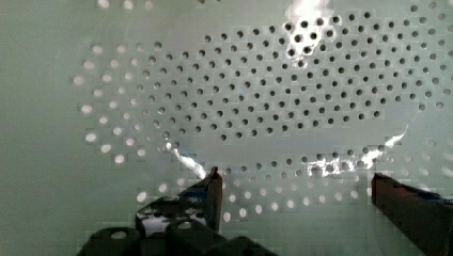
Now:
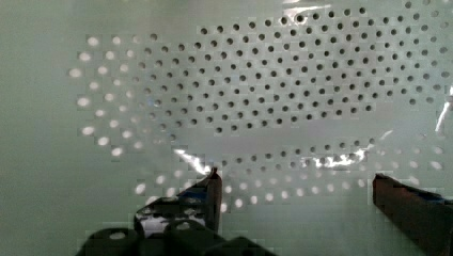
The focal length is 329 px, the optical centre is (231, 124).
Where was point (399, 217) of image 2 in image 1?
on the gripper
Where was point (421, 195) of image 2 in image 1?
on the gripper
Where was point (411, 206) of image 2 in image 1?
on the gripper
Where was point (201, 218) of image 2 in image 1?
on the gripper
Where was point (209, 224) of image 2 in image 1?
on the gripper
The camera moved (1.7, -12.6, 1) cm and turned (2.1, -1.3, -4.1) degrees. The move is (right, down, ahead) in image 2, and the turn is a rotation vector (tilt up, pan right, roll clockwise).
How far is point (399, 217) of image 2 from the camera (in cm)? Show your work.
Match in image 1: it moves with the camera, so can't triangulate
Depth ~ 14.8 cm
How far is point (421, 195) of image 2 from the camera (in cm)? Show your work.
Match in image 1: it moves with the camera, so can't triangulate
Depth ~ 13.4 cm
